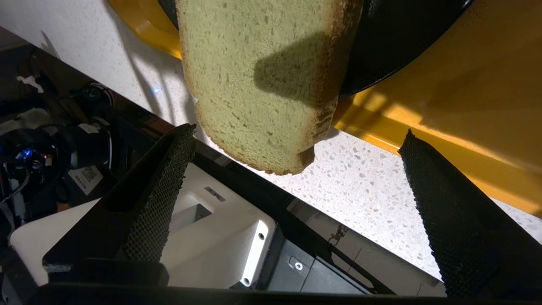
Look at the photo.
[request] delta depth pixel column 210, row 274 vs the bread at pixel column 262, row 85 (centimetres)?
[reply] 21 cm
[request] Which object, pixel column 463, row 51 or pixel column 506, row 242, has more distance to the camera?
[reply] pixel column 463, row 51
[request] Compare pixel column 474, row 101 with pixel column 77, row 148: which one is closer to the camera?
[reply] pixel column 474, row 101
